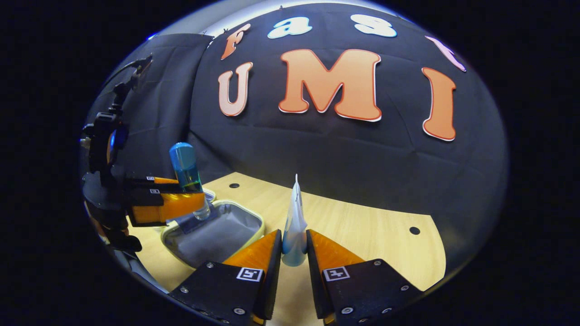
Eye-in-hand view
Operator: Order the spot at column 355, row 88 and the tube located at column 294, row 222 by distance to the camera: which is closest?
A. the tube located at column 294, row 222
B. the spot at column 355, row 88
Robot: A
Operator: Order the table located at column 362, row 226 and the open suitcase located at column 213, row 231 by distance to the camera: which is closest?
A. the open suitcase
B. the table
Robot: A
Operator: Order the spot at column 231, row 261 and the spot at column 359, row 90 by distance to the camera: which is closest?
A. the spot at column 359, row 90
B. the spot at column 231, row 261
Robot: B
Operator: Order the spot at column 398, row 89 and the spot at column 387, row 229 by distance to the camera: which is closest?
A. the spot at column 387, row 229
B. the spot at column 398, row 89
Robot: B
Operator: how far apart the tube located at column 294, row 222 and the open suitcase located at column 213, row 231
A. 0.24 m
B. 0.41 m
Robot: B
